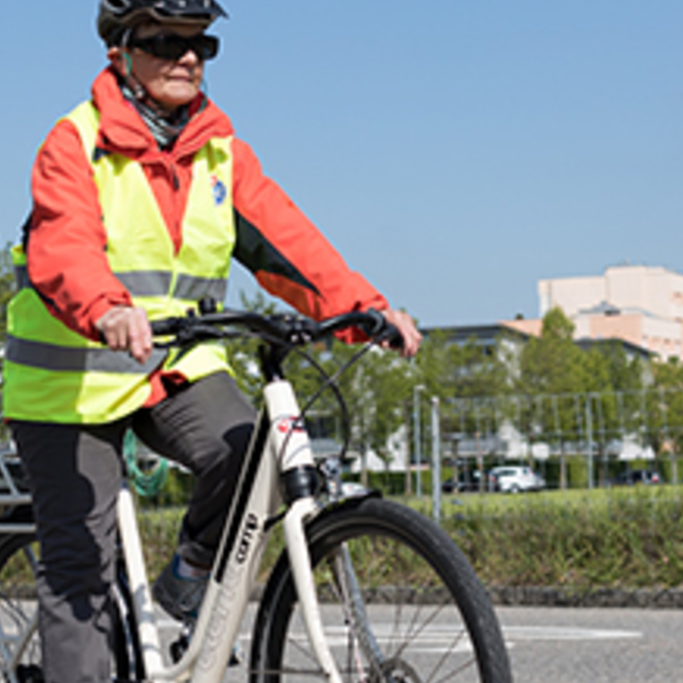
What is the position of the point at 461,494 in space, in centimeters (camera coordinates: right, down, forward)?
(110, 140, 1590)

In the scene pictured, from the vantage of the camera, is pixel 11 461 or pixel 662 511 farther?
pixel 662 511

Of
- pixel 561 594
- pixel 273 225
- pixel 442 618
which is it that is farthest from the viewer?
pixel 561 594

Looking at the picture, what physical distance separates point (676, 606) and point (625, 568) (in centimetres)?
77

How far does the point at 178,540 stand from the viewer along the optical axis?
4116mm

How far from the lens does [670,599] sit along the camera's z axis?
13426mm

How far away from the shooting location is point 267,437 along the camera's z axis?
3.81 m

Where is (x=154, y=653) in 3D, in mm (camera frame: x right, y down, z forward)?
(-435, 728, 4012)

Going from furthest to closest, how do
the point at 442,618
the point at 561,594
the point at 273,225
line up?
the point at 561,594
the point at 273,225
the point at 442,618

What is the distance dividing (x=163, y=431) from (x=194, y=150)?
0.66m

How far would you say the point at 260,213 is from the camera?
13.8 ft

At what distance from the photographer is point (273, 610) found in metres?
3.81

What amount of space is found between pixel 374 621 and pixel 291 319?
0.67m

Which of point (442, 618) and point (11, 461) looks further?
point (11, 461)

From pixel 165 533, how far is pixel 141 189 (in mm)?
1175

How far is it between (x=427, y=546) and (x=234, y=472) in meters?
0.62

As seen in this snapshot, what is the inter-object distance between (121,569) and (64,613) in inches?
7.1

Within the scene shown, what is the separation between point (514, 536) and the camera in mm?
14918

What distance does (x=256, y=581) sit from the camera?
153 inches

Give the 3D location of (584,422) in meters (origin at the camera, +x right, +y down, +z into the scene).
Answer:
(2.22, 0.74, 15.98)

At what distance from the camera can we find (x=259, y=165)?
4.28m

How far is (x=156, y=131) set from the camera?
4.08 meters
